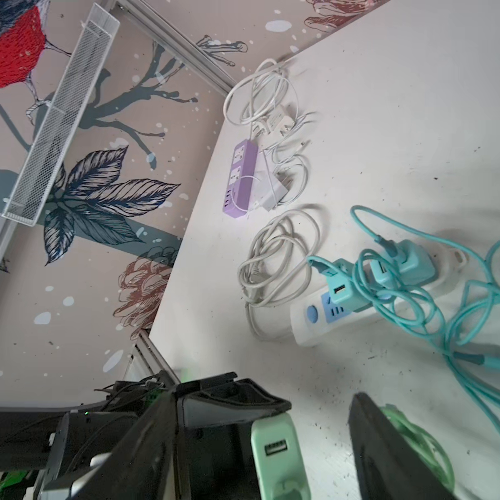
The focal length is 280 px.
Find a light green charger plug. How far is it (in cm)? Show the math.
Position in the image: (274, 436)
Edges: (255, 466), (301, 455)
Apparent size = √((301 − 255)² + (466 − 455)²) = 47 px
Real size ≈ 2.6 cm
Distance = focal length × real size ÷ apparent size = 280 × 2.6 ÷ 47 = 15.5 cm
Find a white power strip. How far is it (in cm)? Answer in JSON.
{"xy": [318, 316], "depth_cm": 33.6}
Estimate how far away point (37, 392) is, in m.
0.69
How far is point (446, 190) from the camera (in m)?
0.30
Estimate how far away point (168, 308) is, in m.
0.72
